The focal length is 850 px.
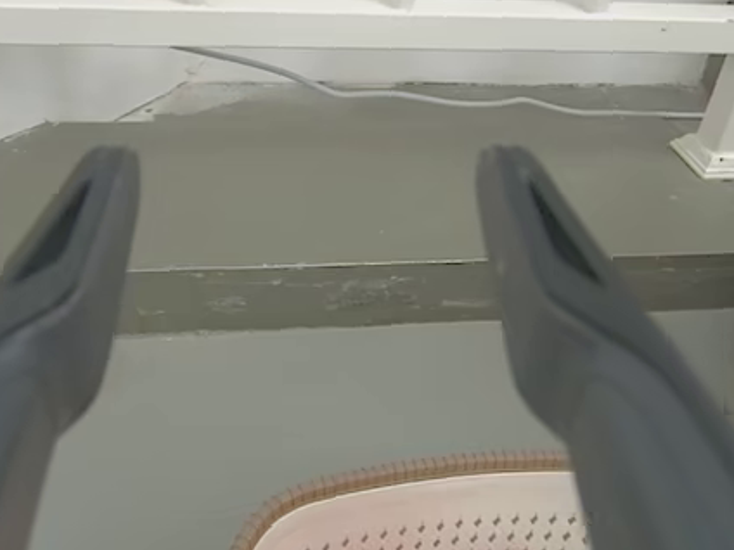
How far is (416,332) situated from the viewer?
825 mm

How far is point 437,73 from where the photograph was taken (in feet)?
3.605

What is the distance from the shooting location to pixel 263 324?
79.1 centimetres

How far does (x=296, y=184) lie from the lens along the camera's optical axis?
0.859 m

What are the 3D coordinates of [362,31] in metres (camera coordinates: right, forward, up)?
(-0.003, 0.764, 0.225)

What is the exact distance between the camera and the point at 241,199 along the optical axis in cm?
82.8

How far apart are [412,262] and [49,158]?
0.385 meters

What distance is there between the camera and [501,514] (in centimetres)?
57.2

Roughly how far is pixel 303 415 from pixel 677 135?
1.968 feet

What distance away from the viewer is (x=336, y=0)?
0.767 metres

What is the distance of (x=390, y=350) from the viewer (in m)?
0.803

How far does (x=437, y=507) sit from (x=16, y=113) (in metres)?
0.597

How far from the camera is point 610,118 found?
1.047 metres

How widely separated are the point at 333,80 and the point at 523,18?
0.336 m

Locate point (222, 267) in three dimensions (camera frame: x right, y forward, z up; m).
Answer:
(-0.127, 0.746, 0.007)

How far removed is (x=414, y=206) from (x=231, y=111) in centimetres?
25.3

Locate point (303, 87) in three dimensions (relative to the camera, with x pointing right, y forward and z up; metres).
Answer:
(-0.077, 1.023, 0.231)

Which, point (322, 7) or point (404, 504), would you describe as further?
point (322, 7)

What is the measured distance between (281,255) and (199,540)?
250 mm
